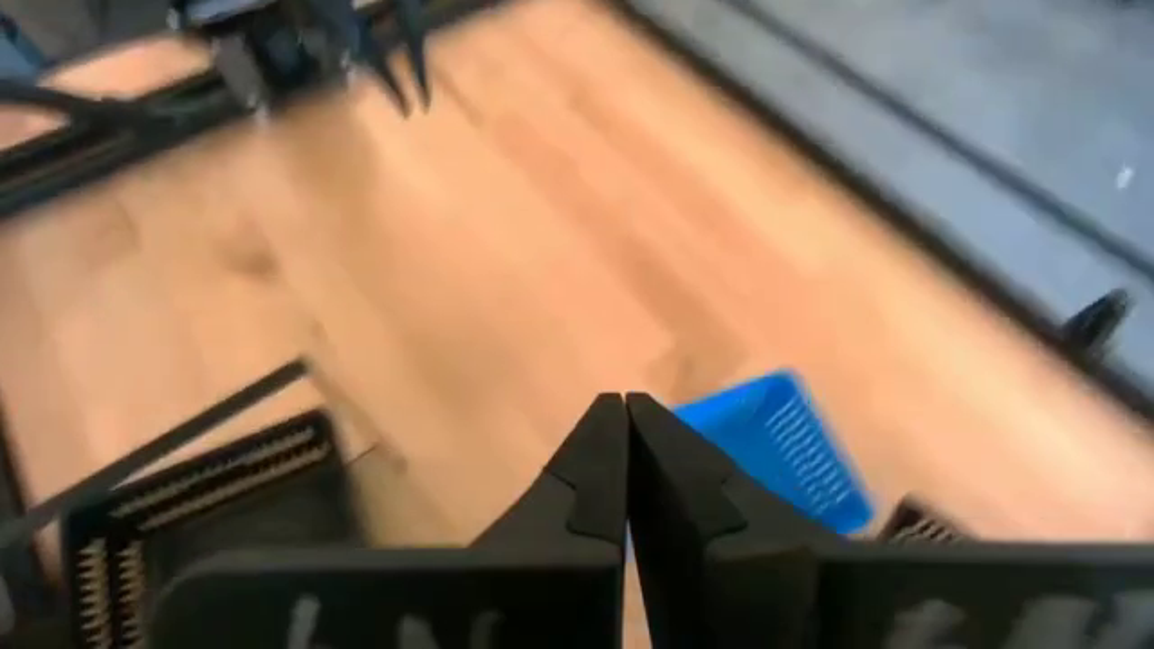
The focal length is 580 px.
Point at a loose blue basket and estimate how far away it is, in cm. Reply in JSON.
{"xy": [776, 449], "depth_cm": 44.2}
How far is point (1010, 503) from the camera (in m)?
0.438
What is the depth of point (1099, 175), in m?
1.929
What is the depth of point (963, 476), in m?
0.446
